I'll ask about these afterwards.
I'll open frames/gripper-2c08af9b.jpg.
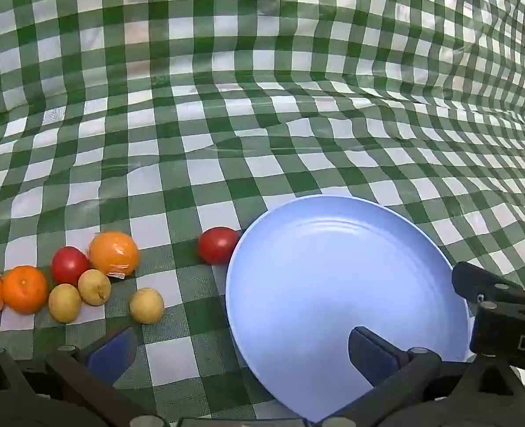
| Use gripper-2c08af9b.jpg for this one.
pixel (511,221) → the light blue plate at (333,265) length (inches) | 11 |
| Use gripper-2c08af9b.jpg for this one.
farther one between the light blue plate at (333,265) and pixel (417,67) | pixel (417,67) |
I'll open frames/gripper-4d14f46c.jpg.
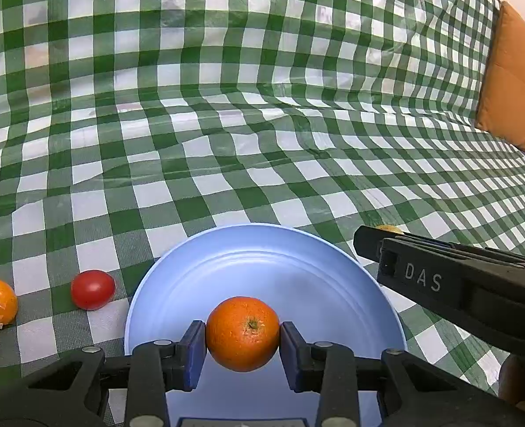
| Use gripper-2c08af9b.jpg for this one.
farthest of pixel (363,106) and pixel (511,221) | pixel (363,106) |
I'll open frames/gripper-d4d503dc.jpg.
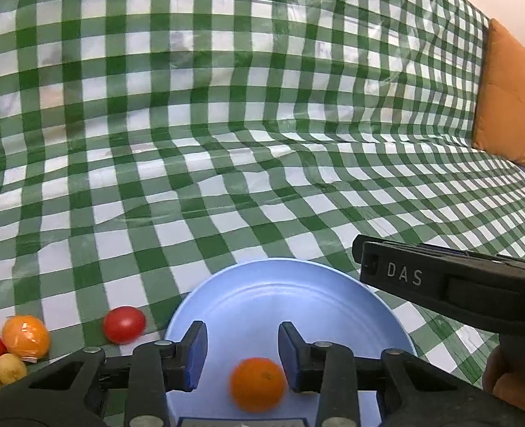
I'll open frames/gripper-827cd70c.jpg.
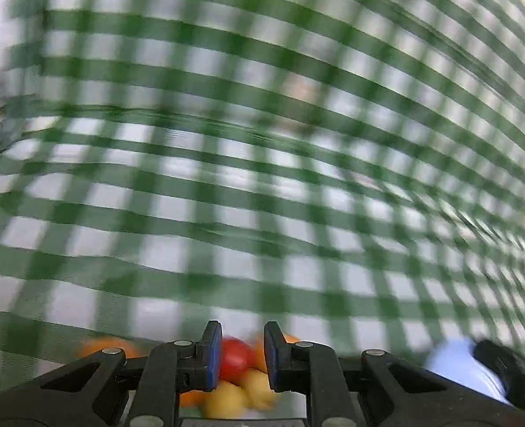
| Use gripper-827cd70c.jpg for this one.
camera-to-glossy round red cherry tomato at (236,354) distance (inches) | 8 |
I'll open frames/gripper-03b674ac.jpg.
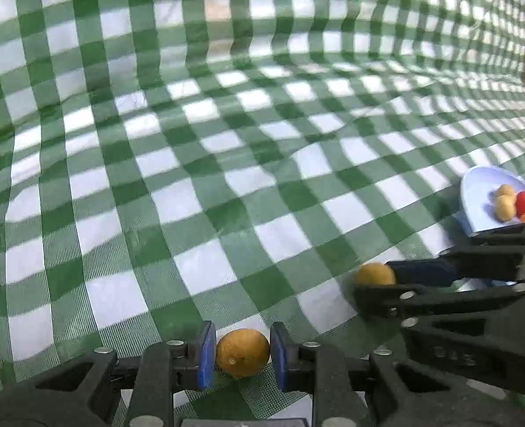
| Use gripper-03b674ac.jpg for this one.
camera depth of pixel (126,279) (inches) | 7 |
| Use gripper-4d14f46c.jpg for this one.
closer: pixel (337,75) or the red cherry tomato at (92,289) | red cherry tomato at (92,289) |
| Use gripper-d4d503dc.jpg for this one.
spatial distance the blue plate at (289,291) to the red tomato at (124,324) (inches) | 6 |
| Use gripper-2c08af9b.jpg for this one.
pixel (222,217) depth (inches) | 11 |
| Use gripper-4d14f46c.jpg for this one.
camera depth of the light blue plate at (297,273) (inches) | 10 |
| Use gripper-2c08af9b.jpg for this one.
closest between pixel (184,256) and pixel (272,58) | pixel (184,256) |
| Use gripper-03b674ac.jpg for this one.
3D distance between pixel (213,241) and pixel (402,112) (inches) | 12 |
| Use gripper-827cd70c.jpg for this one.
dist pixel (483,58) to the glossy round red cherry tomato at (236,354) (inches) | 21 |
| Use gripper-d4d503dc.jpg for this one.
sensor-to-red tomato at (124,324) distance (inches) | 8 |
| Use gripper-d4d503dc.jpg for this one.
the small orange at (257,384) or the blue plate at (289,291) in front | small orange |
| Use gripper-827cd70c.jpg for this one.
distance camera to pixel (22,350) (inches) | 6 |
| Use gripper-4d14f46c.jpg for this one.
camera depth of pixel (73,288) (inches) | 8 |
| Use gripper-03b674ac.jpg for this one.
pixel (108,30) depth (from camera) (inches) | 11 |
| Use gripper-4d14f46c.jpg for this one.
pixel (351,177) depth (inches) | 15 |
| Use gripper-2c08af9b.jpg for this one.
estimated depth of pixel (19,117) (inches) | 14 |
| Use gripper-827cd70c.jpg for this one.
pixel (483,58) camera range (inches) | 15 |
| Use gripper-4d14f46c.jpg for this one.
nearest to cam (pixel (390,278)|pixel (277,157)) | pixel (390,278) |
